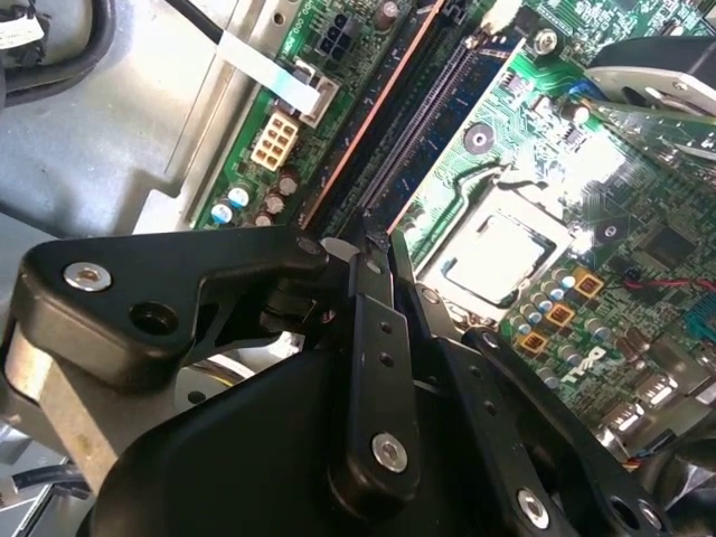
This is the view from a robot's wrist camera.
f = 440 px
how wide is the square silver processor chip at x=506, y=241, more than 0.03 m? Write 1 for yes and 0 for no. 1
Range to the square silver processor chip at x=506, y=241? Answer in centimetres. 18.9
